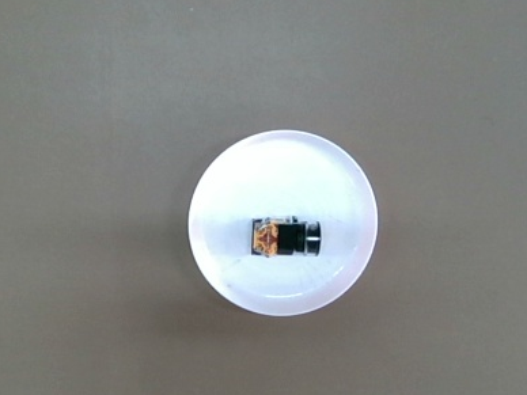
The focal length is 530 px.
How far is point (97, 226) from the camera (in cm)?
53.9
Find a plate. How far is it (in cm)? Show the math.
Pixel: (283, 173)
Endpoints: (188, 223), (376, 223)
Size in the image = 376 - 188 = 188 px
Physical size: about 18.8 cm
Distance = focal length * physical size / size in the image = 530 * 18.8 / 188 = 53.0 cm
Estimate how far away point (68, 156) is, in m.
0.53
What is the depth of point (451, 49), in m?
0.50
